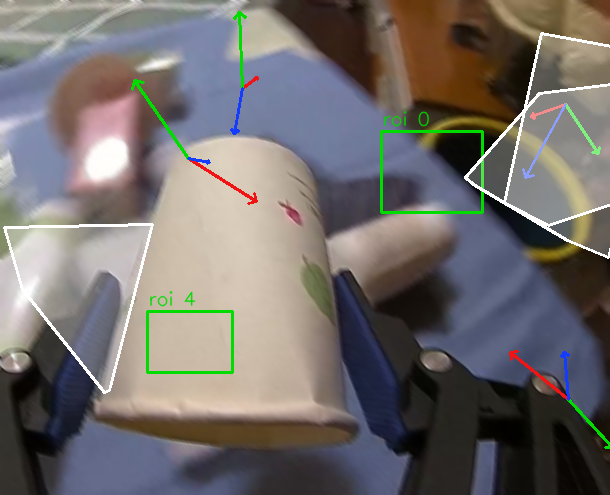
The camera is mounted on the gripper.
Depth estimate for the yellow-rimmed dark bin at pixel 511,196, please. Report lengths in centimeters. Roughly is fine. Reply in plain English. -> The camera is 54 cm from the yellow-rimmed dark bin at pixel 511,196.
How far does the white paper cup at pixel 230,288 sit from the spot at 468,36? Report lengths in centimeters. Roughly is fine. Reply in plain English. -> Estimated: 118 cm.
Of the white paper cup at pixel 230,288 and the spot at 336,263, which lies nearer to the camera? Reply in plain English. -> It's the white paper cup at pixel 230,288.
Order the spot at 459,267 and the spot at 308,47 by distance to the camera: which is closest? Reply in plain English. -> Should be the spot at 459,267.
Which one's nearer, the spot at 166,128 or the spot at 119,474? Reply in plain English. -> The spot at 119,474 is closer to the camera.
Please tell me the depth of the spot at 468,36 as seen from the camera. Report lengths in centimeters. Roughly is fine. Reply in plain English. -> Close to 99 cm.
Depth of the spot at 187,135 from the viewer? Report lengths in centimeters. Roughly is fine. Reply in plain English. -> Roughly 34 cm.
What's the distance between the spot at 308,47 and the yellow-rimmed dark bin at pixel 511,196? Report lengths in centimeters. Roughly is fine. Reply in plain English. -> Close to 35 cm.
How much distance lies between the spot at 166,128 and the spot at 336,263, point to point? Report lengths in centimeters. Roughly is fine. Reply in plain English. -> Estimated: 22 cm.
